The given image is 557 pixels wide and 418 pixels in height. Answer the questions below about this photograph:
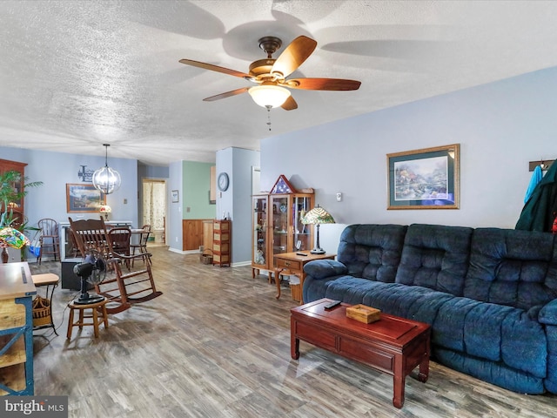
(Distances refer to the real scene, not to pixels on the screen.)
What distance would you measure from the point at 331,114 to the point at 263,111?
3.05 feet

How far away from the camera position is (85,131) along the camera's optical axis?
507 cm

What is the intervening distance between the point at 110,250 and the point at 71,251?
333cm

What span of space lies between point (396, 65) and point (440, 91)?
92 centimetres

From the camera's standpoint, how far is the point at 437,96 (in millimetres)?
3479

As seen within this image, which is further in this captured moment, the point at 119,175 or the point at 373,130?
the point at 119,175

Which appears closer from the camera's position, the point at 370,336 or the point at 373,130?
the point at 370,336

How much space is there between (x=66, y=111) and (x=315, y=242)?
3.76 metres

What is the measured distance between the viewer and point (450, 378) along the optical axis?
7.49 feet

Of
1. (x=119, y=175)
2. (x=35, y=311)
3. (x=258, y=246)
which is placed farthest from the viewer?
(x=119, y=175)

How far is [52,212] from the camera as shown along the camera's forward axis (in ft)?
23.1

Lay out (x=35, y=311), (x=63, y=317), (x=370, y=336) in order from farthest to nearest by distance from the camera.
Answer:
(x=63, y=317) > (x=35, y=311) > (x=370, y=336)

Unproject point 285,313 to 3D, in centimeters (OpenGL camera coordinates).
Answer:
(9, -124, -364)

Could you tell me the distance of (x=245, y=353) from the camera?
2664 millimetres

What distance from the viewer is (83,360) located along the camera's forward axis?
2521 mm

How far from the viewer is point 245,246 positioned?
6633mm

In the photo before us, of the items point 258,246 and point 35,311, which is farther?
point 258,246

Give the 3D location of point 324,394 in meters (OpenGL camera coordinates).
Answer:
(0.31, -1.25, -2.09)

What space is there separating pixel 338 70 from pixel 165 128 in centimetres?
312

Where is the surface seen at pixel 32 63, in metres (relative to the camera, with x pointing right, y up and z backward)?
(-2.10, 1.24, -2.62)

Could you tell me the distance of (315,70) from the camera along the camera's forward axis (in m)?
2.81

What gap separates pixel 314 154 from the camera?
4848 millimetres

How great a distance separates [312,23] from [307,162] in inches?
115
